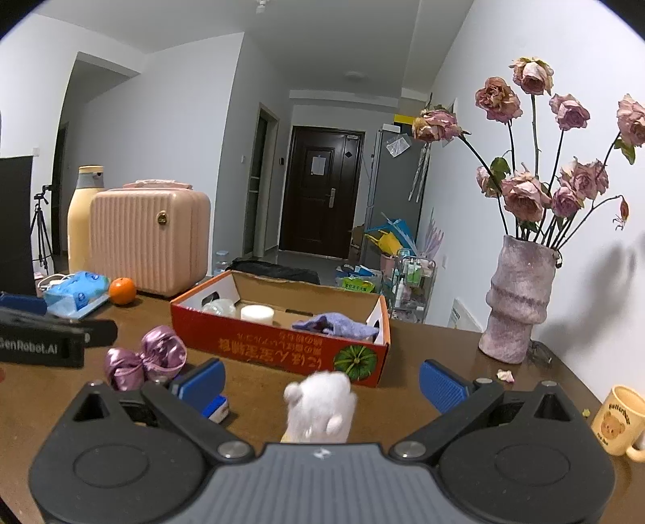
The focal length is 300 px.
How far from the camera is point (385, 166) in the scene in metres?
2.836

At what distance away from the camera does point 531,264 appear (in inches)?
17.51

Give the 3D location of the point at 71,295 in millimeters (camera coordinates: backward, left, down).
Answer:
(-413, 470, 8)

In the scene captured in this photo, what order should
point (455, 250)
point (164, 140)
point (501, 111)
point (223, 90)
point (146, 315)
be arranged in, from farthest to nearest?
point (164, 140) > point (223, 90) > point (455, 250) > point (146, 315) > point (501, 111)

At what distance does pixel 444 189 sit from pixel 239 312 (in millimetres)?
1960

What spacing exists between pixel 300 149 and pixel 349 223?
1496 mm

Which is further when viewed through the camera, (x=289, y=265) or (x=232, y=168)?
(x=289, y=265)

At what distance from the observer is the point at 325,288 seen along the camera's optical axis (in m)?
0.611

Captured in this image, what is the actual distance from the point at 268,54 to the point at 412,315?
3351mm

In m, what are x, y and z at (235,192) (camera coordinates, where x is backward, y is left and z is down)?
(-3.101, 0.977, -1.097)

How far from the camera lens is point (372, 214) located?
9.808 ft

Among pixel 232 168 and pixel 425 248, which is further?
pixel 232 168

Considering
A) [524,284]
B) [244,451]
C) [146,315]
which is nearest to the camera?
[244,451]

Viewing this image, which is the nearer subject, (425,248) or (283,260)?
(425,248)

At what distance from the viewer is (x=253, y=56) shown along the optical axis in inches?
98.84

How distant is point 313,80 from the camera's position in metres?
3.561

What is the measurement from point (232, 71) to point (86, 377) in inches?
121.13

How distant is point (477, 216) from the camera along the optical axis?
52.43 inches

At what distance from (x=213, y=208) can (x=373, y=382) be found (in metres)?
2.756

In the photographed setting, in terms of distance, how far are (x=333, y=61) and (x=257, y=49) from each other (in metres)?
0.936

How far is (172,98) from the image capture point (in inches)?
95.00

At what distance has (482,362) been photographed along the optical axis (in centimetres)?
50.7

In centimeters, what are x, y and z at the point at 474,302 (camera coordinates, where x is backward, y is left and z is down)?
(-124.1, -68.5, 5.0)
